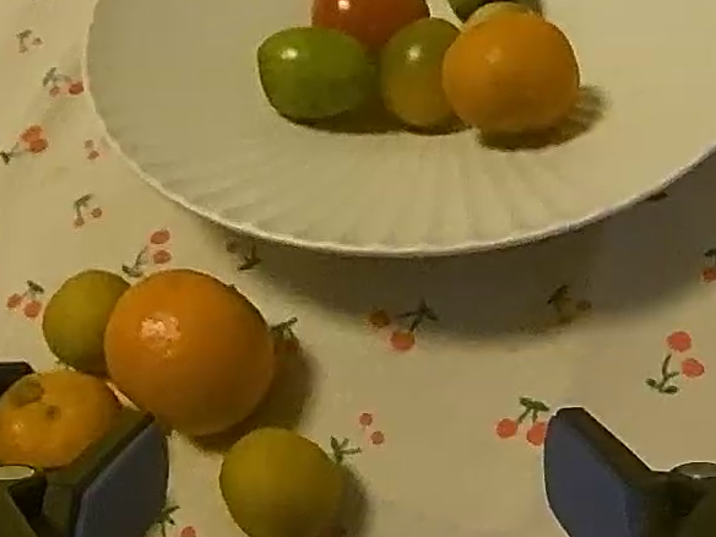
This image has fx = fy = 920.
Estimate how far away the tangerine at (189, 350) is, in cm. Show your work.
Actual size: about 4.2 cm
Opposite edges: (120, 299), (260, 403)
Apparent size = sqrt((260 - 120)^2 + (403 - 299)^2) = 174 px
Distance = focal length * actual size / apparent size = 920 * 4.2 / 174 = 22.2 cm
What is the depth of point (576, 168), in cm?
22.7
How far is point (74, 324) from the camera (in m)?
0.232
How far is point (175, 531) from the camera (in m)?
0.209
